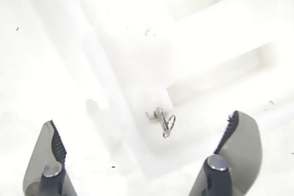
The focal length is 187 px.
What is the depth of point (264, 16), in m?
0.15
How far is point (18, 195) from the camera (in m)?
0.22
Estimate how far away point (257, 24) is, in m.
0.15
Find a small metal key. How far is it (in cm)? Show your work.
Location: (163, 120)
Opposite edges: (155, 109), (172, 130)
Apparent size = sqrt((172 - 155)^2 + (130 - 109)^2) = 27 px
True size: about 2.5 cm
Depth = focal length * true size / apparent size = 187 * 2.5 / 27 = 17.3 cm
